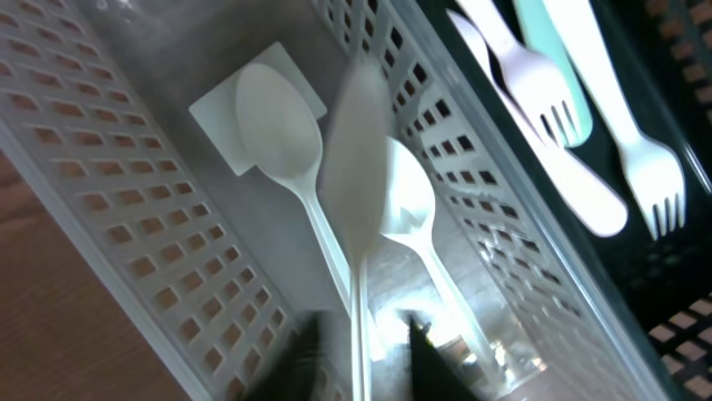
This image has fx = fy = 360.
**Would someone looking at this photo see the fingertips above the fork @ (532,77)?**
no

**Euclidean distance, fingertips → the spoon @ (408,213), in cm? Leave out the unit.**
9.9

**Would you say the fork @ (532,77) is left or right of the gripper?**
right

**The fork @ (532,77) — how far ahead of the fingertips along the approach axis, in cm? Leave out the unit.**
11.7

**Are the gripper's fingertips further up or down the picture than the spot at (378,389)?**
up

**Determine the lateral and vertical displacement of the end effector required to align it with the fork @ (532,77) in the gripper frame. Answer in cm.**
right 8.7 / up 4.9

